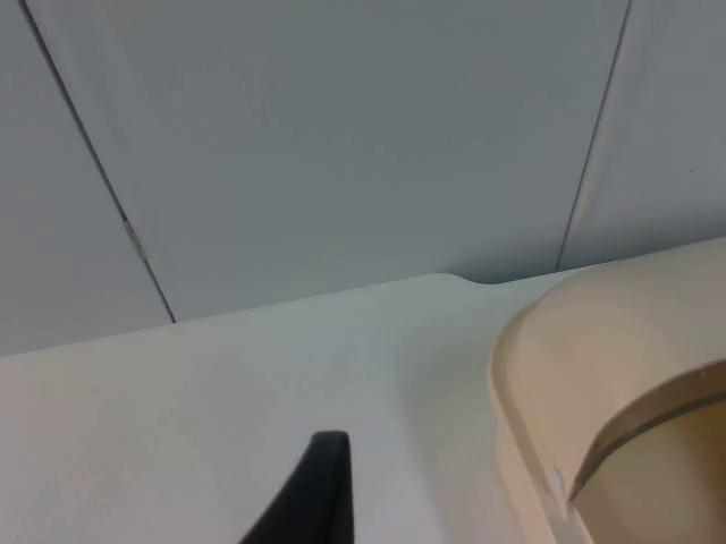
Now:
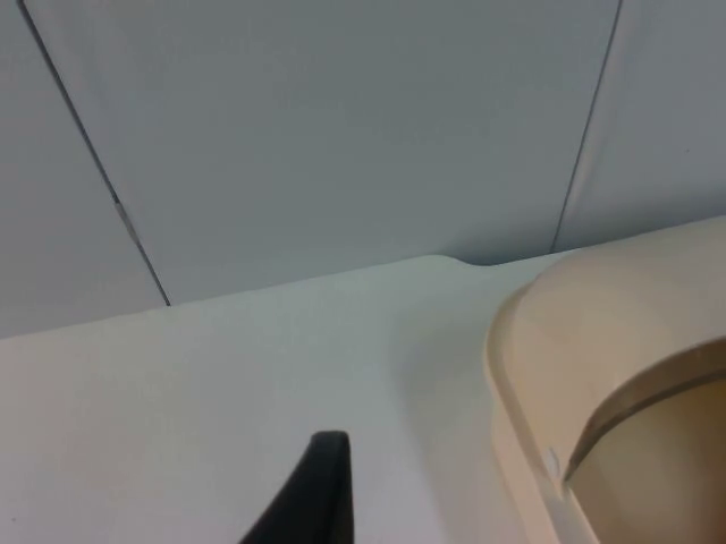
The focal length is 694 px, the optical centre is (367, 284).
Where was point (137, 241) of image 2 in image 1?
[144, 259]
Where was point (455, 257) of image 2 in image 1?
[460, 275]
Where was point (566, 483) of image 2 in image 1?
[571, 503]
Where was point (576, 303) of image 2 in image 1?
[581, 322]
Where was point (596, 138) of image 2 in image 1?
[599, 158]
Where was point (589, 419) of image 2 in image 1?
[594, 439]
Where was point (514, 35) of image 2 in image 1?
[518, 57]
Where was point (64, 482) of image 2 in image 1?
[68, 499]
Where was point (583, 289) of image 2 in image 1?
[588, 309]
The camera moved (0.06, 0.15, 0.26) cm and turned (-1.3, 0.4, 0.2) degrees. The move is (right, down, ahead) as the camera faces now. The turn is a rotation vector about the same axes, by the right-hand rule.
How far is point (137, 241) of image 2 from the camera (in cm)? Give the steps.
In image 1: (144, 259)
Lens distortion: small
Corrected for the turn = (144, 259) rotated by (1.3, -0.4, -0.2) degrees = (138, 244)
Parallax in y = 244 - 241 = 3 px, too small to triangulate
Depth ≈ 60.0 cm
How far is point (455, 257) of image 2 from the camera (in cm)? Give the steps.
In image 1: (460, 275)
Lens distortion: small
Corrected for the turn = (460, 275) rotated by (1.3, -0.4, -0.2) degrees = (455, 259)
Parallax in y = 259 - 257 = 2 px, too small to triangulate
Depth ≈ 72.2 cm
